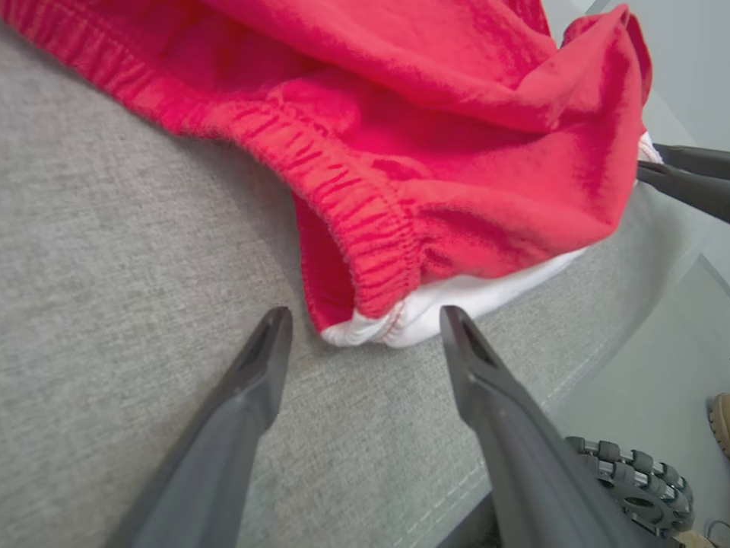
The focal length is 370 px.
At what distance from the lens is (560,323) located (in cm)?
16.6

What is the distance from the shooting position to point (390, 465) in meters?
0.11

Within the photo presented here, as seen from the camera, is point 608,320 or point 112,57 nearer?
point 112,57

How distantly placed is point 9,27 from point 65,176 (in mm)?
48

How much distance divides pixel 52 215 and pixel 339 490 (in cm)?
9.7

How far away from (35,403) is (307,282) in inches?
2.44

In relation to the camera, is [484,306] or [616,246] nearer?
[484,306]

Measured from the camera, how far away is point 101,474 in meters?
0.07

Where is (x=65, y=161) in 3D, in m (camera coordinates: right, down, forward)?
(-0.072, -0.027, 0.087)

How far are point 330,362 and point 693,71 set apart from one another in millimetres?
896

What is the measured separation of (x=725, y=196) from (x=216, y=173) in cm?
25.7

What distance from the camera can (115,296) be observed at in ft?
0.28

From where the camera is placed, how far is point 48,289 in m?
0.08

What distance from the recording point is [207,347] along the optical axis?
90 millimetres

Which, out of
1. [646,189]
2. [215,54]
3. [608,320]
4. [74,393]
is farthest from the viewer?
[646,189]

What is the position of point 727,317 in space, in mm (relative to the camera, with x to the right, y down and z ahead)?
(907, 109, 879)

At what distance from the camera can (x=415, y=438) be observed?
115mm

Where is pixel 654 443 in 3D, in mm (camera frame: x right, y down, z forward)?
(471, 276, 583)

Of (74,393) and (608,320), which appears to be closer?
(74,393)

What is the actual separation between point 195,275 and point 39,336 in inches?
1.30

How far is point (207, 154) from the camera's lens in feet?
0.34

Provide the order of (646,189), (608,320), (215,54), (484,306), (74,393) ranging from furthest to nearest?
1. (646,189)
2. (608,320)
3. (484,306)
4. (215,54)
5. (74,393)

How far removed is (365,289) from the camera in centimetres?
8.6
